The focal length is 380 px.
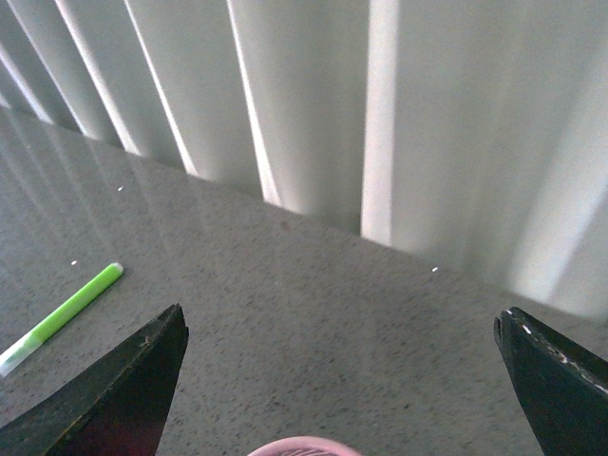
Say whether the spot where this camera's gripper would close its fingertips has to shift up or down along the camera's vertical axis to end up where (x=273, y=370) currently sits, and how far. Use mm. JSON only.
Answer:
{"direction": "down", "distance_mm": 90}

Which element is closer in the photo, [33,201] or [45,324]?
[45,324]

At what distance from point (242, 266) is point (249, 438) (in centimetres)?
17.5

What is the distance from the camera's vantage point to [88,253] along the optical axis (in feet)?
1.442

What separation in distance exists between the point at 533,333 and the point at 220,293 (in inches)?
12.66

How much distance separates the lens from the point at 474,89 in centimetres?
29.7

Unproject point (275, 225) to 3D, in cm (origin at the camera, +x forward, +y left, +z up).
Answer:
(45.0, 3.5, 0.8)

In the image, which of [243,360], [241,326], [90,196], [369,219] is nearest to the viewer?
[243,360]

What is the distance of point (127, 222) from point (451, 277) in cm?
38.6

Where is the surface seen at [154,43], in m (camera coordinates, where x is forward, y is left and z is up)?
(0.416, 0.166, 0.210)

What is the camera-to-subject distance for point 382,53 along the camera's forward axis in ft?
0.862

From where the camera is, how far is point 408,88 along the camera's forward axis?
28.0 cm

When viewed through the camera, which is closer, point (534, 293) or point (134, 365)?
point (134, 365)

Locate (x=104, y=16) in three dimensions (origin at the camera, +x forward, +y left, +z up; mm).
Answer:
(458, 245, 265)

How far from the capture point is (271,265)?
401mm

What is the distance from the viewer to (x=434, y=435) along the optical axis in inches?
10.19

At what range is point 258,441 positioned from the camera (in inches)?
10.54

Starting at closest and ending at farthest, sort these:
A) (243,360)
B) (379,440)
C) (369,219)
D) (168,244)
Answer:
(379,440), (243,360), (369,219), (168,244)

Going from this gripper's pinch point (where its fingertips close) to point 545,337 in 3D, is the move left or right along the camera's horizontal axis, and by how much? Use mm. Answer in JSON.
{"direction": "right", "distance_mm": 45}

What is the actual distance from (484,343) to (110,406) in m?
0.308

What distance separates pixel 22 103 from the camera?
0.785 metres

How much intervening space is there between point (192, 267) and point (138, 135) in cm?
29.6

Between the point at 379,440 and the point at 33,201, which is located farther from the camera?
the point at 33,201

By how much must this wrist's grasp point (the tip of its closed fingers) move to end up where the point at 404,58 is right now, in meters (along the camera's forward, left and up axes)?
(0.162, -0.062, 0.144)

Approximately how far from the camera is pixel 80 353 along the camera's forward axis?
335 mm

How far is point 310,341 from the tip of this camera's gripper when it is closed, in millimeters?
235

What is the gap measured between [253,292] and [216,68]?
0.822ft
